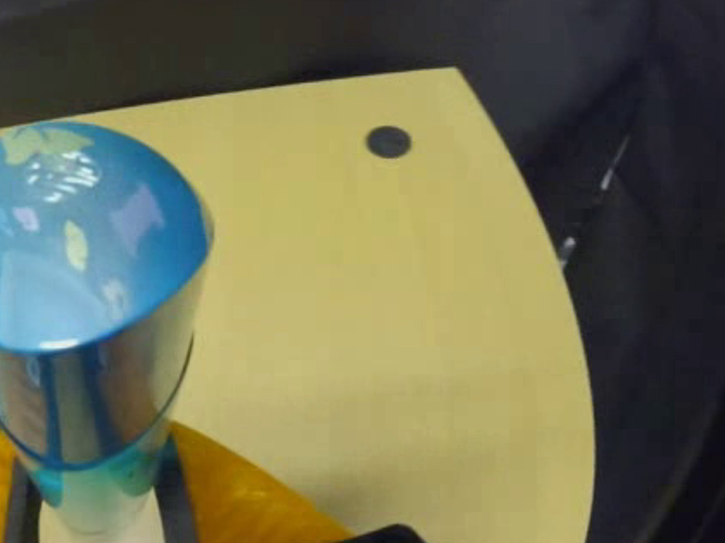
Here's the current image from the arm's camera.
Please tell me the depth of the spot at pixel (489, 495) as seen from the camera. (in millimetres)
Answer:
395 millimetres
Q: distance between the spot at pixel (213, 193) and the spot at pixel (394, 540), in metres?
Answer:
0.550 metres
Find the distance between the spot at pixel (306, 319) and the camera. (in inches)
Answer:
19.4 inches
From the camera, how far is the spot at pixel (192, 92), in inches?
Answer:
29.1 inches
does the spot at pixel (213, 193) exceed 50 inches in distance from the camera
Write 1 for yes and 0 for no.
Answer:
0
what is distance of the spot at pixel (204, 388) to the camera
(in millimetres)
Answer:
448 millimetres
